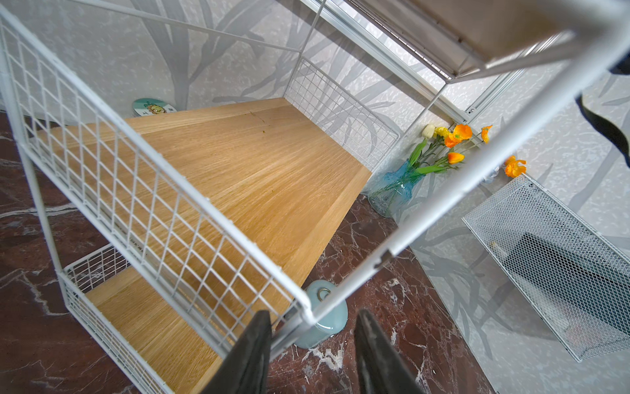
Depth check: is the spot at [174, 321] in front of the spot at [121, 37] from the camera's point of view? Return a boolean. True
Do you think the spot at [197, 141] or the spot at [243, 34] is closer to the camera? The spot at [197, 141]
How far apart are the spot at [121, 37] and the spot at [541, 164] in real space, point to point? 1.011 meters
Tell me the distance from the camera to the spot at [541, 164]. 0.611 meters
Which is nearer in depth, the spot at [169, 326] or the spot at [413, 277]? The spot at [169, 326]
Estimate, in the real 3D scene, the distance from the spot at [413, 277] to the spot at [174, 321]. 0.639 meters
